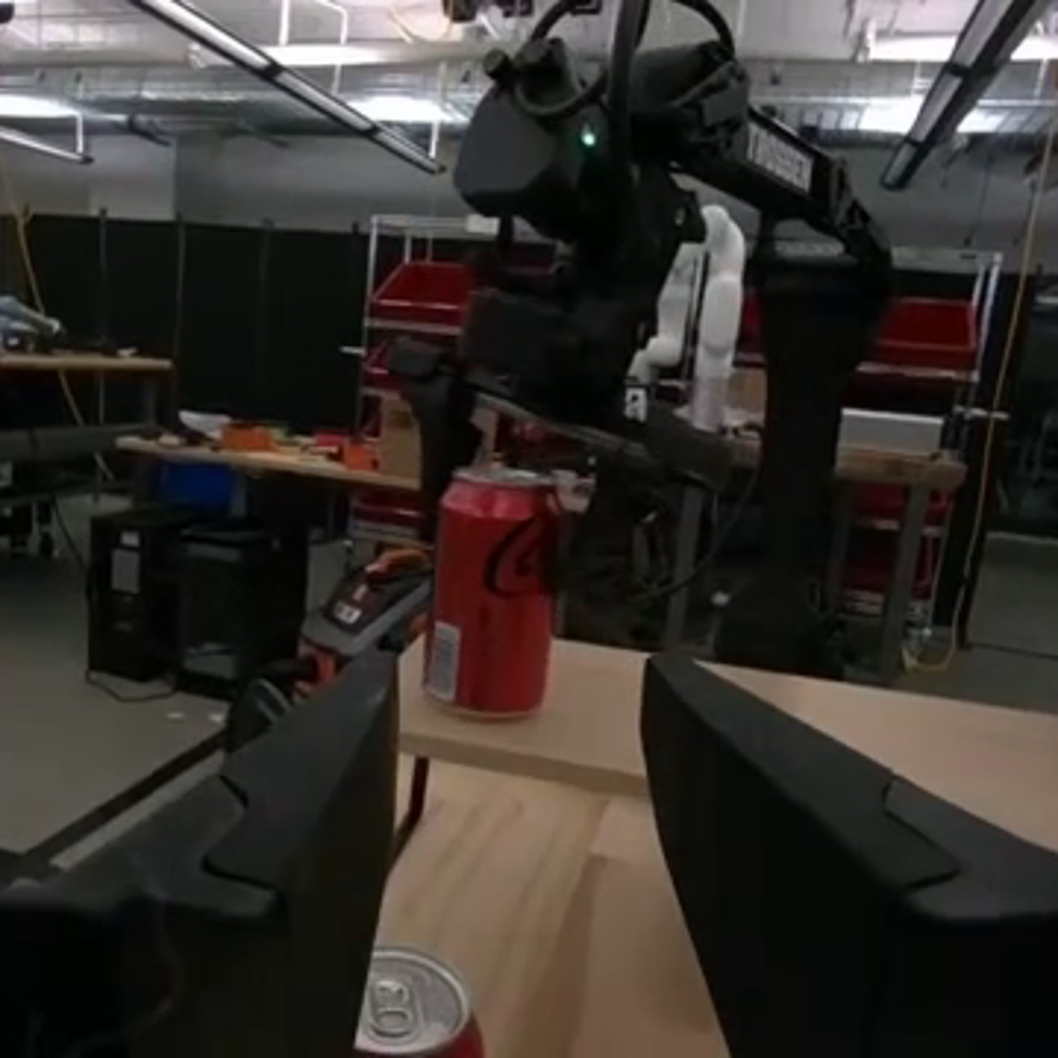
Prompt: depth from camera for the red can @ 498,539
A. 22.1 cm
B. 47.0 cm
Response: B

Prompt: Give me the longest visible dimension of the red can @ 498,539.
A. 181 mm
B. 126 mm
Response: B

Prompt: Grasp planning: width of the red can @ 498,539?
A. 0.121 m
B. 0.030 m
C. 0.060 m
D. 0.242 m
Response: C

